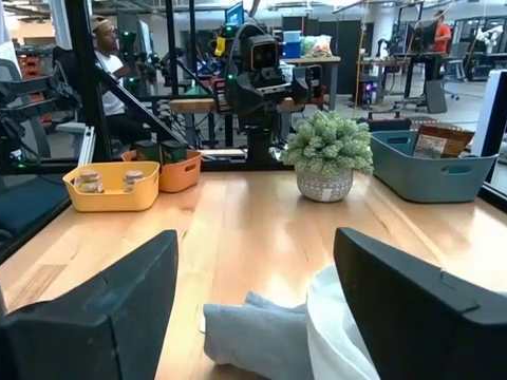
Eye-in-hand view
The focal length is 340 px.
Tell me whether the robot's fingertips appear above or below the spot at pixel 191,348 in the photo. Above
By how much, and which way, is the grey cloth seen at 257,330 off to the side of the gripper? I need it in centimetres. Right by 1.5 centimetres
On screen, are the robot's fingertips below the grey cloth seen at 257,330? No
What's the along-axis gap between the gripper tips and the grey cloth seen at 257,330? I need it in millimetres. 85 millimetres
